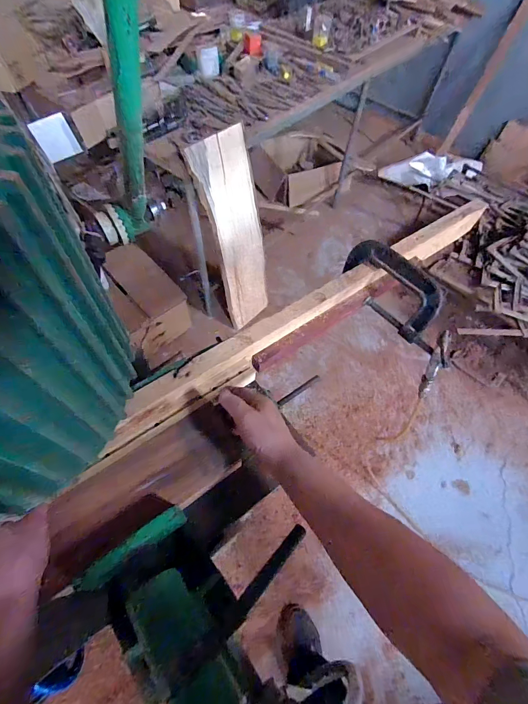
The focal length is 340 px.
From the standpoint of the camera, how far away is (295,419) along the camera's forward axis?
142.3 centimetres

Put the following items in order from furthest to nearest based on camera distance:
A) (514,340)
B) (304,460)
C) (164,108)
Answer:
(514,340)
(164,108)
(304,460)

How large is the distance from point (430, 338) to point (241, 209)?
110.8cm

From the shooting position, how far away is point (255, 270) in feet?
5.045

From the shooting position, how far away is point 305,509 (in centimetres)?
37.8

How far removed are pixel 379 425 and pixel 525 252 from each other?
3.469 ft

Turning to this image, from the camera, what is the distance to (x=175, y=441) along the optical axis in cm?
48.1

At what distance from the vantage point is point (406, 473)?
135.3 cm

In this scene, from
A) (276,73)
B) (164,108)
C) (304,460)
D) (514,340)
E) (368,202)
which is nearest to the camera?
(304,460)

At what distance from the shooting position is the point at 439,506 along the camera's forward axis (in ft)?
4.260

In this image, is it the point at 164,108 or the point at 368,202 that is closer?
the point at 164,108

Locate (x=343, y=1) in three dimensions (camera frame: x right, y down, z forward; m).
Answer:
(0.445, -1.957, 1.889)

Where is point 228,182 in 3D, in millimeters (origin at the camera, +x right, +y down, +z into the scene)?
(-126, -602, 1200)

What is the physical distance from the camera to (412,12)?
5.755 ft

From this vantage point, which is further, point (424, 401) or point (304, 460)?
point (424, 401)

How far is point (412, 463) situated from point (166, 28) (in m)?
2.196

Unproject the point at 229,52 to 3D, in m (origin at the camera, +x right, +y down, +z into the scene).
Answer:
(-0.151, -1.311, 1.478)

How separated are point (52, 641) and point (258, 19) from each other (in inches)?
93.83

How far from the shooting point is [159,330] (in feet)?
4.881

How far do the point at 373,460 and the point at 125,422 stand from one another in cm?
113.5

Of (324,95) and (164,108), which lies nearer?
(164,108)

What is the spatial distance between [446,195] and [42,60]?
2.176 m

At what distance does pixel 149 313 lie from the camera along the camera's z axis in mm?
1440
